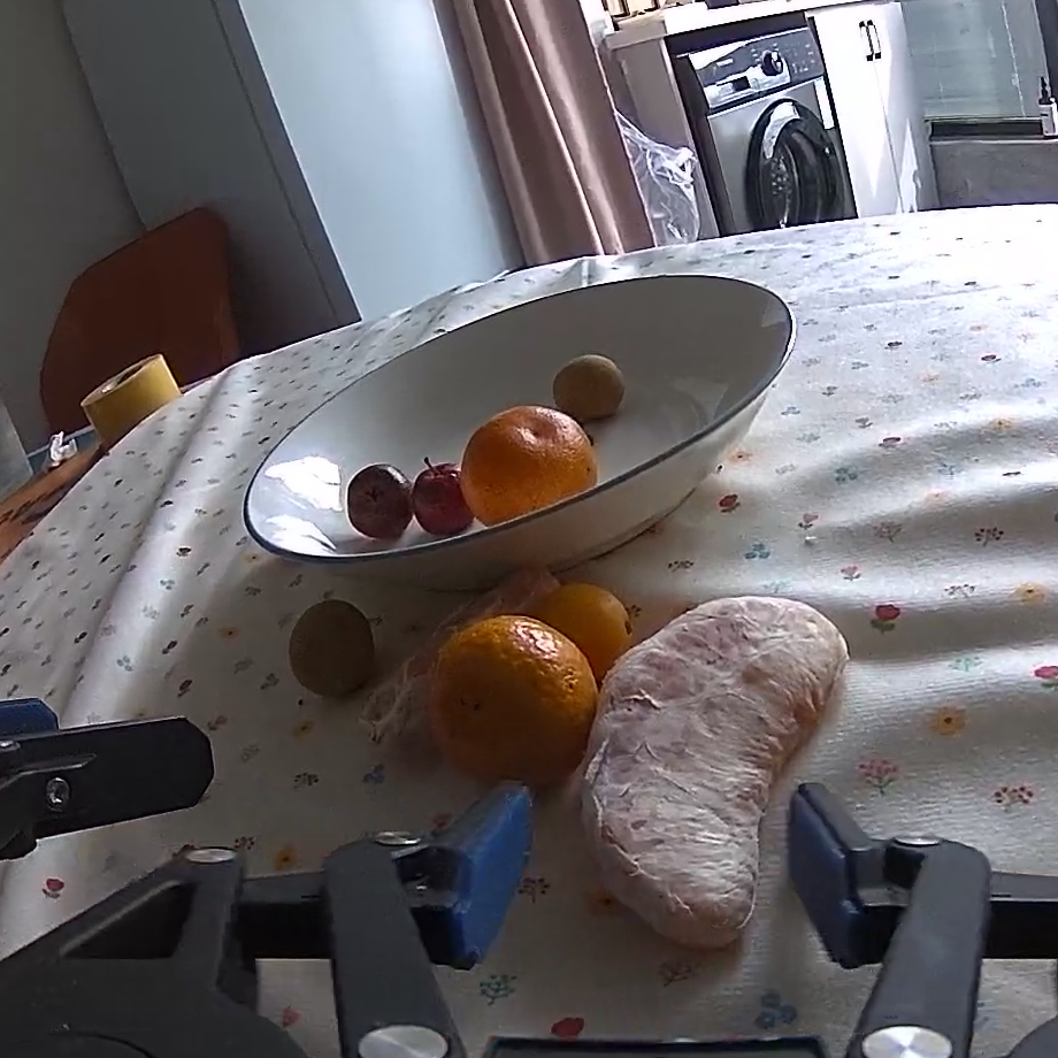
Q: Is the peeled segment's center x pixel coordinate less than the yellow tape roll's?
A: no
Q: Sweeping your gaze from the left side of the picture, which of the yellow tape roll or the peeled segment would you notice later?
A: the peeled segment
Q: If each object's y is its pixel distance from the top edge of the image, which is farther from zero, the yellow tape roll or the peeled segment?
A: the peeled segment
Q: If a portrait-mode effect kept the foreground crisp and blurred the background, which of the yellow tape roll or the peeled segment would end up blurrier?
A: the yellow tape roll
